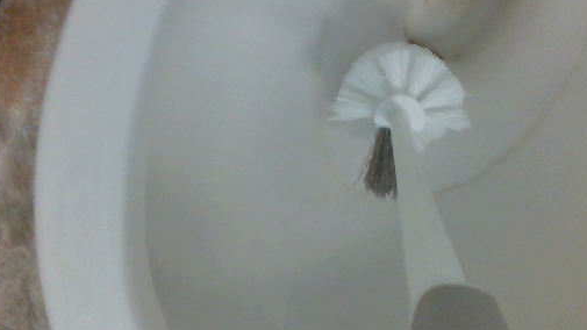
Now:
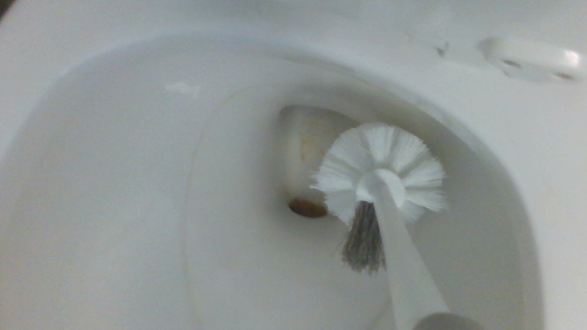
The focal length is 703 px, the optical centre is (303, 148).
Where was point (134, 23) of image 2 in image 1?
out of view
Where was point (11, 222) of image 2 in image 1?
out of view
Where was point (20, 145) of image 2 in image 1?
out of view
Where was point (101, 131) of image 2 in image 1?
out of view
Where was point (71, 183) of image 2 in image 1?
out of view
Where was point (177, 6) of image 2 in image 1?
out of view
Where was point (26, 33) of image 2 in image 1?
out of view
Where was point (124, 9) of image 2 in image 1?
out of view
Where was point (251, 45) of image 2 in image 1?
out of view
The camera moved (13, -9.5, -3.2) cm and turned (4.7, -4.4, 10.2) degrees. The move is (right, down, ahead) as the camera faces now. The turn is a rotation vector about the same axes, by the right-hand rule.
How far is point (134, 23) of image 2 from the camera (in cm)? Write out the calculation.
Same point in image 1: out of view, so can't triangulate
Depth ≈ 33.8 cm
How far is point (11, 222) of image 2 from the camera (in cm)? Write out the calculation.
Same point in image 1: out of view, so can't triangulate
Depth ≈ 38.1 cm
